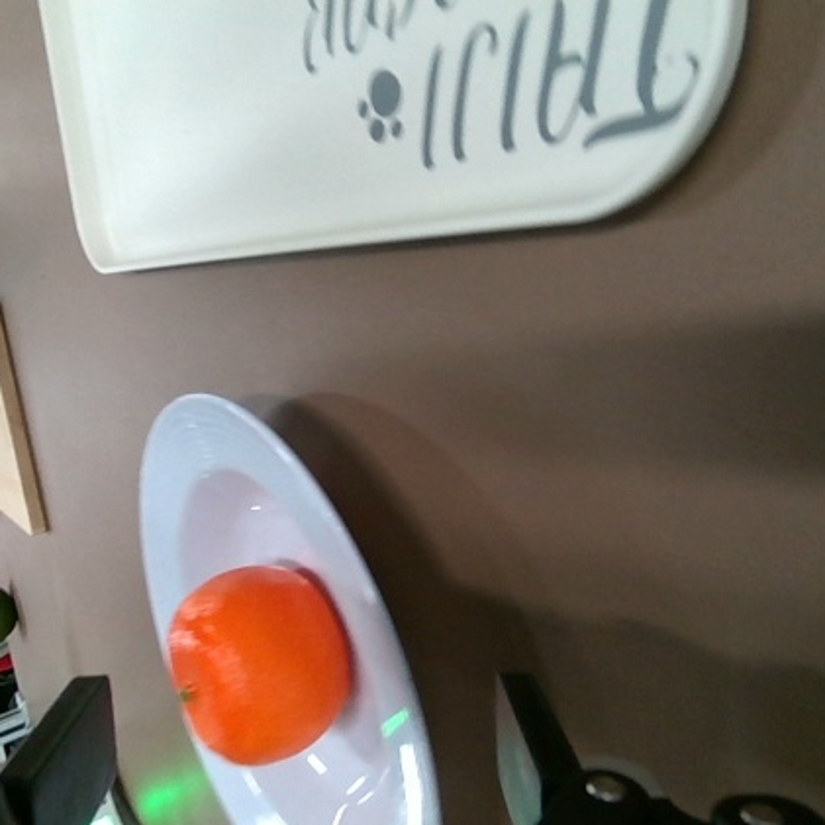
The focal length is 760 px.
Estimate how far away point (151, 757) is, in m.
0.61
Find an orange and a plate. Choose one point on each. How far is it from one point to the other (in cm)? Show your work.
Orange: at (257, 639), depth ≈ 26.8 cm
Plate: at (343, 812), depth ≈ 30.0 cm
Offset across the image ≈ 8.4 cm
Depth offset = 30.0 − 26.8 = 3.2 cm
Distance = √(offset across the image² + depth offset²) = √(8.4² + 3.2²) = 9.0 cm
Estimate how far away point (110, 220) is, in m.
0.41
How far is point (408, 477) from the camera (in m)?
0.24
